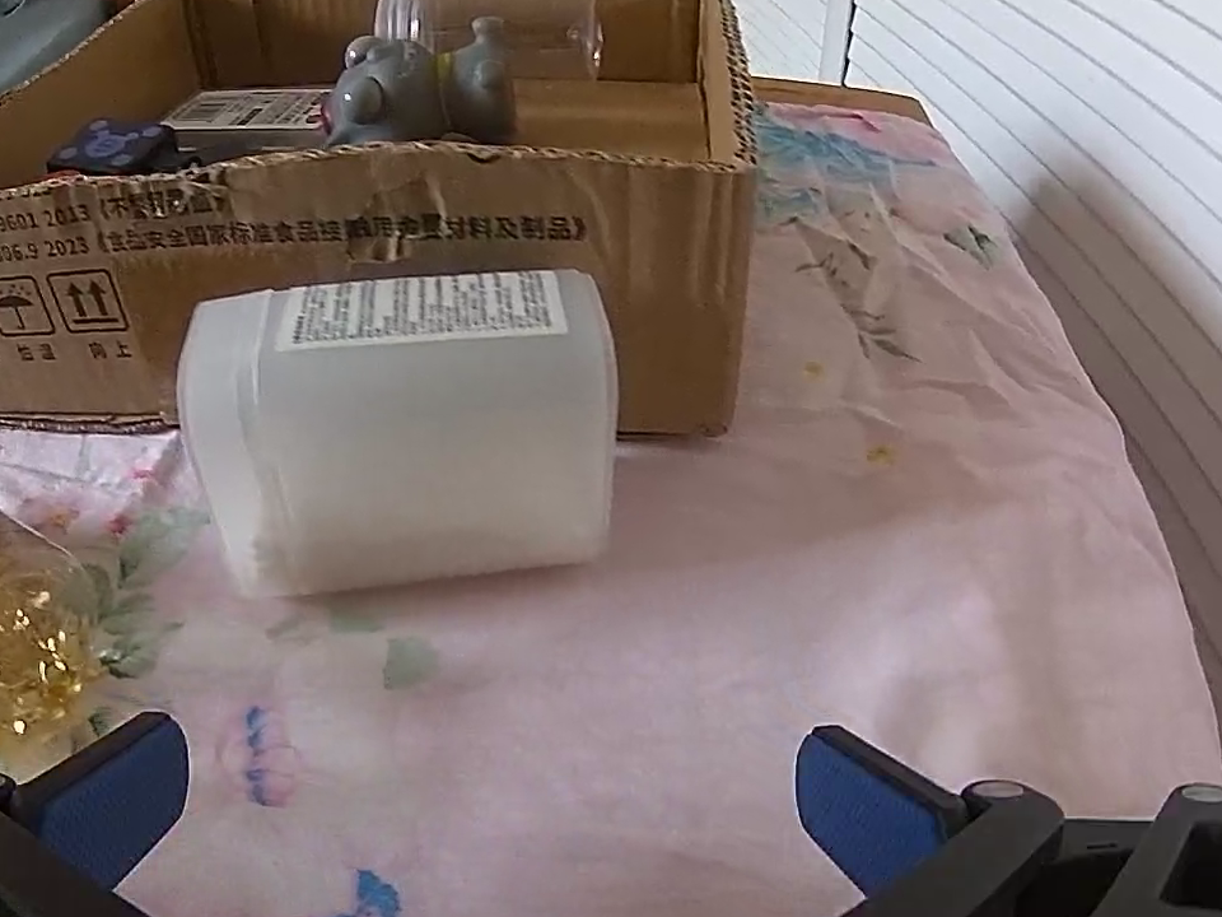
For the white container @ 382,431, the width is 8.1 cm.
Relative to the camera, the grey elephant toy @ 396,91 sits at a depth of 30.8 cm.
